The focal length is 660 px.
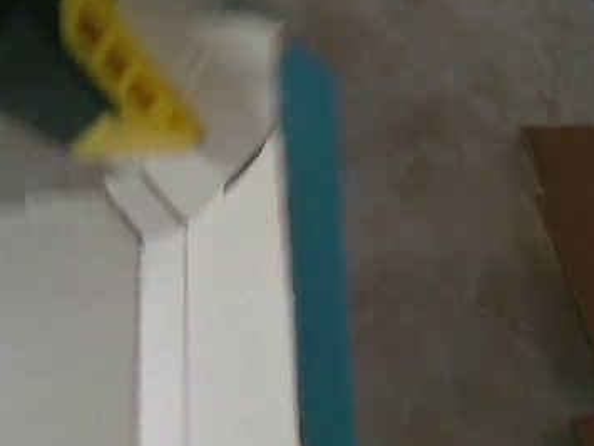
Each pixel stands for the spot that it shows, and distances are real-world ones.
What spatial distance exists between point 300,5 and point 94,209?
209mm

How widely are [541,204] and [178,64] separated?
29.7cm

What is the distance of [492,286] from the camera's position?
39.9cm

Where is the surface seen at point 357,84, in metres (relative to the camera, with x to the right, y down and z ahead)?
(0.042, -0.093, 0.454)

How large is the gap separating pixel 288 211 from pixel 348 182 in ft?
0.88

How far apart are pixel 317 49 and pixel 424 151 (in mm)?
102

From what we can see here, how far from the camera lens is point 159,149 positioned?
225 mm

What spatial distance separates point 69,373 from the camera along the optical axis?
1.104 ft

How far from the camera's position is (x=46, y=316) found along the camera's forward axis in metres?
0.35

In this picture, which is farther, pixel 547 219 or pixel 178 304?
pixel 547 219

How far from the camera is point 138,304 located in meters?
0.35

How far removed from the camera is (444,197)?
423mm

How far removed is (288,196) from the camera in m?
0.15

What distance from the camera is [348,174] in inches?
16.51

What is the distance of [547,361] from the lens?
1.251ft

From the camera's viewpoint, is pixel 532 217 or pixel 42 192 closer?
pixel 42 192

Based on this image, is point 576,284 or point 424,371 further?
point 576,284

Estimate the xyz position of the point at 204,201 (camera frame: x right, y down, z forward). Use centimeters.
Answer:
(-3.5, -0.8, 26.6)

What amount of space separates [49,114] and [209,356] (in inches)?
3.97

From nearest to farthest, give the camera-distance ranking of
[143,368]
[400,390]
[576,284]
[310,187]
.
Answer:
[310,187] → [143,368] → [400,390] → [576,284]

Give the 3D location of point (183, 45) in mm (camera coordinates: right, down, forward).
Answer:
(-35, -55, 215)

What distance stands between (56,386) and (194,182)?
14.4cm

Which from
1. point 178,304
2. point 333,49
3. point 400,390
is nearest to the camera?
point 178,304
